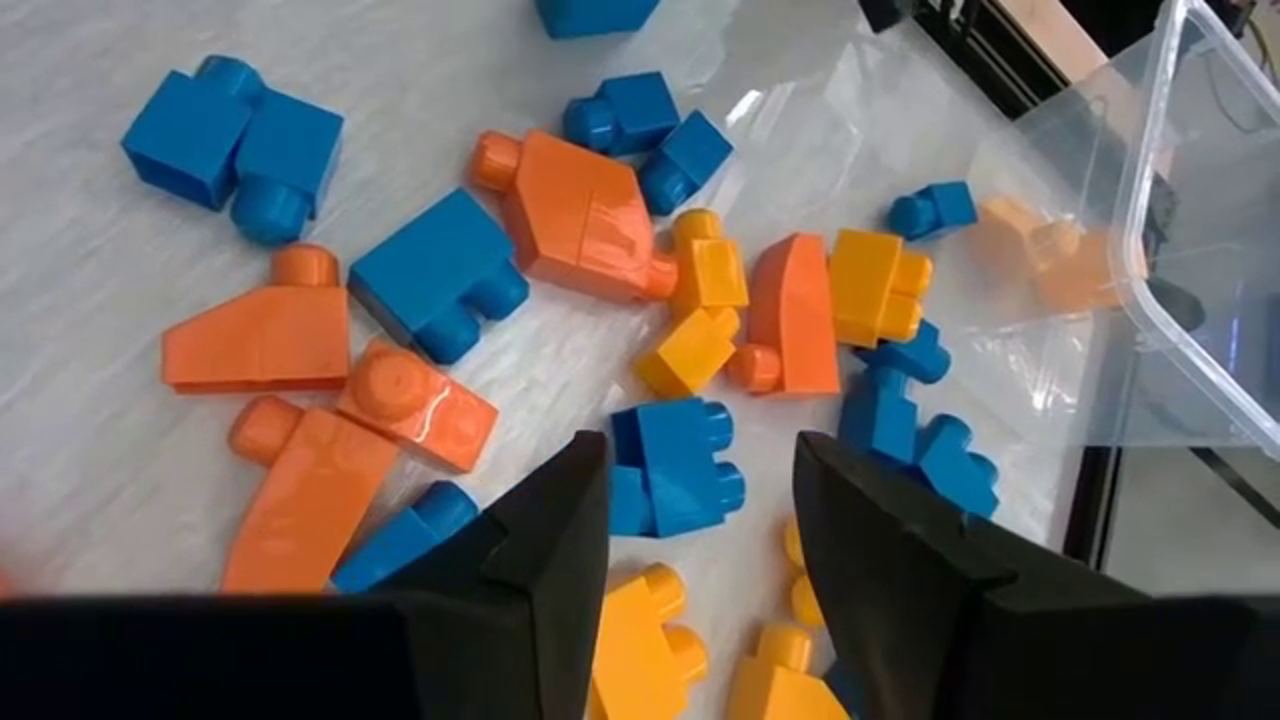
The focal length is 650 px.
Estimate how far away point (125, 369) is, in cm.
25.6
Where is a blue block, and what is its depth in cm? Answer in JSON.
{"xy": [671, 471], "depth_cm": 31.4}
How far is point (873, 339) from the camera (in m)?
0.383
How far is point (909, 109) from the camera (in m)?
0.502
